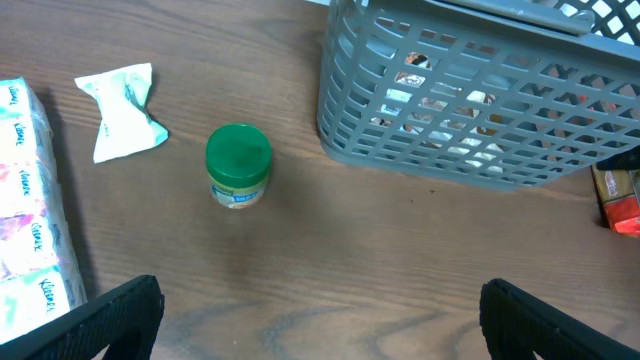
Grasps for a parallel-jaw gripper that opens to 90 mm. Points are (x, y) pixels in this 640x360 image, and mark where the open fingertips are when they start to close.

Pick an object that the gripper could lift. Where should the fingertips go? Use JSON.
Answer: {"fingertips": [[92, 117], [150, 108]]}

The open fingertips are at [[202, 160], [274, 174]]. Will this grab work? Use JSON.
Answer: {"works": true}

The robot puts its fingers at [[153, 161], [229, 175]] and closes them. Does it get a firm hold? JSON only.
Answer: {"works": false, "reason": "finger_hits_object"}

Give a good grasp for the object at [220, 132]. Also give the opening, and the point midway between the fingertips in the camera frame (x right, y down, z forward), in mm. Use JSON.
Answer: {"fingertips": [[197, 163], [278, 167]], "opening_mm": 86, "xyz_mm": [-91, -17, 355]}

